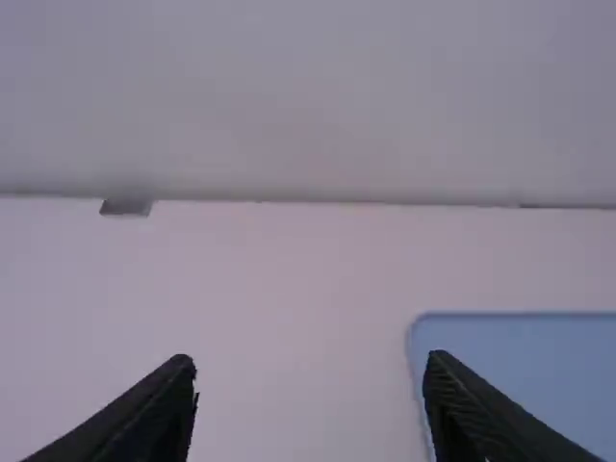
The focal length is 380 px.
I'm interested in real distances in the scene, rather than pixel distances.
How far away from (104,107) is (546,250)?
591mm

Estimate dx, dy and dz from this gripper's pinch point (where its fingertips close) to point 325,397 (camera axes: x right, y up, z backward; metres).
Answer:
(0.015, -0.124, -0.273)

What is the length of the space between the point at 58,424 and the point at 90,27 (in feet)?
1.246

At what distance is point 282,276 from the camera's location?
0.455 metres

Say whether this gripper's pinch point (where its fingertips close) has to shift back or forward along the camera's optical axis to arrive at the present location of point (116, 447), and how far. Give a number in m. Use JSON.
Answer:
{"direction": "back", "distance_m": 0.037}

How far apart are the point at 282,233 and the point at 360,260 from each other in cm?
10.7

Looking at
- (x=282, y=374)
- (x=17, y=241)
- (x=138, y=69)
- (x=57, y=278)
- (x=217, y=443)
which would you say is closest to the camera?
(x=217, y=443)

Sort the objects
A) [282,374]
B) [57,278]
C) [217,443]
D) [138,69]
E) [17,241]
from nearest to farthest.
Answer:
[217,443] → [282,374] → [138,69] → [57,278] → [17,241]

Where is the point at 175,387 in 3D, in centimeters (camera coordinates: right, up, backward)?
(-2.9, -3.3, -8.1)

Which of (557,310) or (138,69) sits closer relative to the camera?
(138,69)

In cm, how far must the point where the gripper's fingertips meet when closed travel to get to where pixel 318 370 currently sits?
30.9

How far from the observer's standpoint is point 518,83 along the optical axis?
0.425m

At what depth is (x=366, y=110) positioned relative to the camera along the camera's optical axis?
44.9 cm

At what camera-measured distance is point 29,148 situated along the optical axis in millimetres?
480

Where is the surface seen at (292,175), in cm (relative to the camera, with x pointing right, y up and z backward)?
(-2.4, 8.3, -52.4)

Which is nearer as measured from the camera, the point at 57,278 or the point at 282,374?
the point at 282,374

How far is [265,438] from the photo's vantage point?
34.2 cm

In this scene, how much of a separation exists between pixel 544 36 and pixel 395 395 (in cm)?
39.8

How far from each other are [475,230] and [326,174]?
0.728ft

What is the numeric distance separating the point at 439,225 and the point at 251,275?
267 millimetres

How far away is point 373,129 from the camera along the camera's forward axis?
18.49 inches

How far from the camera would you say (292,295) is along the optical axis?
439 mm

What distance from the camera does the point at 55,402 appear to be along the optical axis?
1.145ft

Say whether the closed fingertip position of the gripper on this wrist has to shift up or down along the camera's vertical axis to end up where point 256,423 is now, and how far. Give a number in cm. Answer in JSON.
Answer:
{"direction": "down", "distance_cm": 14.0}

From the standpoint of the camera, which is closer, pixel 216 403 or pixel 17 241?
pixel 216 403

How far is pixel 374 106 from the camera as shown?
0.445 meters

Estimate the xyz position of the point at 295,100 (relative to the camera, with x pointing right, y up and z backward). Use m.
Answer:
(-0.017, 0.156, -0.437)
